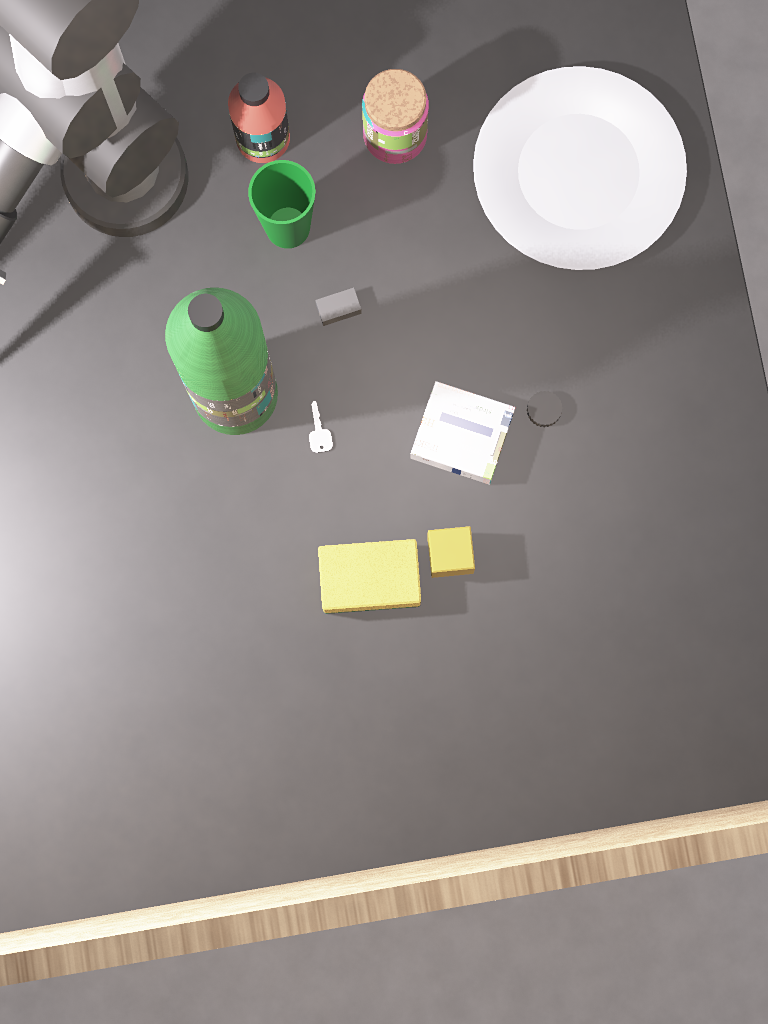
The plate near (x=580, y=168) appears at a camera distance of 6.3 feet.
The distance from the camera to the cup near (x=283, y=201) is 6.2 feet.
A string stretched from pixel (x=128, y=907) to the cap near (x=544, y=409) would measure 2.1 feet.
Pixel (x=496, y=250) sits 6.3 feet from the camera.
